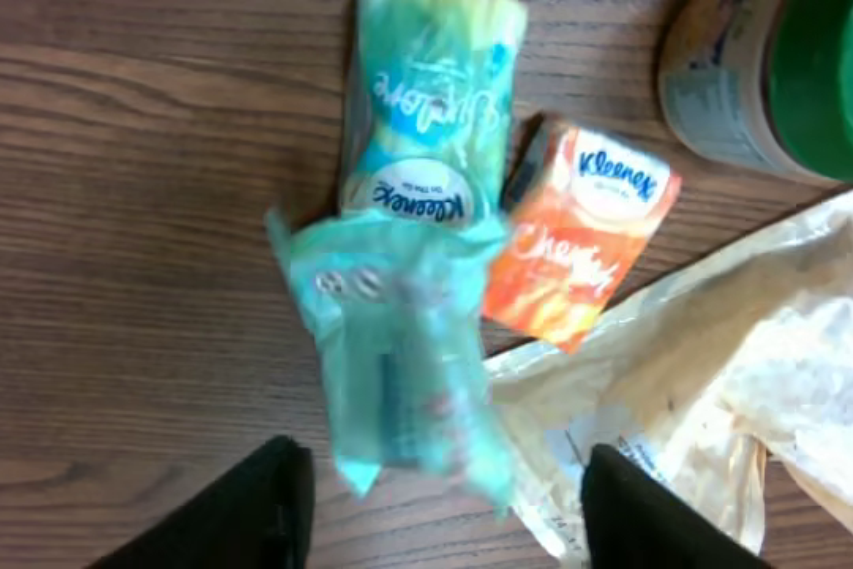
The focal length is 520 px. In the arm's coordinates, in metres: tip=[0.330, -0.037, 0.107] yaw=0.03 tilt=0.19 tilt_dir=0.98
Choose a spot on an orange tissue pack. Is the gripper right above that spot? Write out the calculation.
Orange tissue pack: pixel (578, 237)
Where the gripper would land: (419, 342)
Error right in the image ≈ 0.056 m
Error up in the image ≈ 0.025 m
Image right, in the arm's axes = (cos(yaw), sin(yaw)) = (cos(0.03), sin(0.03)) = (1.000, 0.030)
Image up, in the arm's axes = (-sin(yaw), cos(yaw)) = (-0.030, 1.000)
Move = error right × image right + error up × image up = 0.056 × (1.000, 0.030) + 0.025 × (-0.030, 1.000) = (0.055, 0.027) m
New position = tip + move = (0.330, -0.037) + (0.055, 0.027) = (0.385, -0.010) m
Distance to move = √(0.055² + 0.027²) = 0.061 m
Lined up (within 0.02 m)? 0.061 ≥ 0.02, so no
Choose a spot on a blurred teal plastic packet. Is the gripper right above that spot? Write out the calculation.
Blurred teal plastic packet: pixel (395, 356)
Where the gripper would land: (419, 342)
Error right in the image ≈ -0.007 m
Error up in the image ≈ -0.005 m
Image right, in the arm's axes = (cos(yaw), sin(yaw)) = (cos(0.03), sin(0.03)) = (1.000, 0.030)
Image up, in the arm's axes = (-sin(yaw), cos(yaw)) = (-0.030, 1.000)
Move = error right × image right + error up × image up = -0.007 × (1.000, 0.030) + (-0.005) × (-0.030, 1.000) = (-0.007, -0.005) m
New position = tip + move = (0.330, -0.037) + (-0.007, -0.005) = (0.323, -0.042) m
Distance to move = √((-0.007)² + (-0.005)²) = 0.009 m
Lined up (within 0.02 m)? 0.009 < 0.02, so yes
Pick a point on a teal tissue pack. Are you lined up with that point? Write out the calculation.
Teal tissue pack: pixel (428, 109)
Where the gripper would land: (419, 342)
Error right in the image ≈ 0.005 m
Error up in the image ≈ 0.066 m
Image right, in the arm's axes = (cos(yaw), sin(yaw)) = (cos(0.03), sin(0.03)) = (1.000, 0.030)
Image up, in the arm's axes = (-sin(yaw), cos(yaw)) = (-0.030, 1.000)
Move = error right × image right + error up × image up = 0.005 × (1.000, 0.030) + 0.066 × (-0.030, 1.000) = (0.003, 0.066) m
New position = tip + move = (0.330, -0.037) + (0.003, 0.066) = (0.333, 0.029) m
Distance to move = √(0.003² + 0.066²) = 0.066 m
Lined up (within 0.02 m)? 0.066 ≥ 0.02, so no
